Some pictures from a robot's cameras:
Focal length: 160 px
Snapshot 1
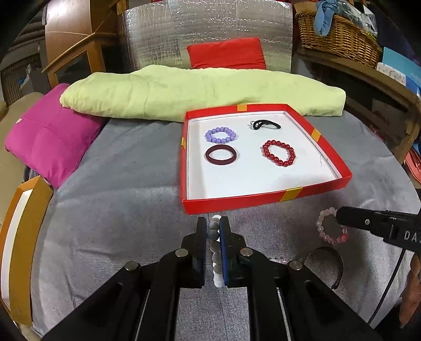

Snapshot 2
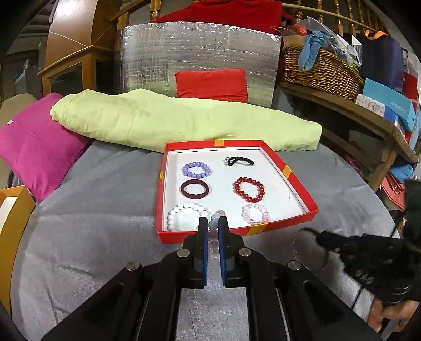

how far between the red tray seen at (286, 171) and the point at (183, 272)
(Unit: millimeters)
Approximately 328 millimetres.
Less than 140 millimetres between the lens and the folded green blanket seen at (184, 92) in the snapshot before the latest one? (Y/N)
N.
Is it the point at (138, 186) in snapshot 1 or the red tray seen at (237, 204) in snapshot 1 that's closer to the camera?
The red tray seen at (237, 204) in snapshot 1 is closer.
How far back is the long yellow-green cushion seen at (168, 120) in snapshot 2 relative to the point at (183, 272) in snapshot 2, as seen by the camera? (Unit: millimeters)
Around 316 millimetres, I think.
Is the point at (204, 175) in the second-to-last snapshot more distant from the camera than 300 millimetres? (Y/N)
N.
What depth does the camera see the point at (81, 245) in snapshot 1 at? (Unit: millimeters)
Depth: 171 millimetres.
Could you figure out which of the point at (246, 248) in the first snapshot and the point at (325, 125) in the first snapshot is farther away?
The point at (325, 125) in the first snapshot is farther.
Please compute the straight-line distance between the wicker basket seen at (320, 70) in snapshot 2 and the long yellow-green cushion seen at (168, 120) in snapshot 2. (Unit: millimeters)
Roughly 717 millimetres.
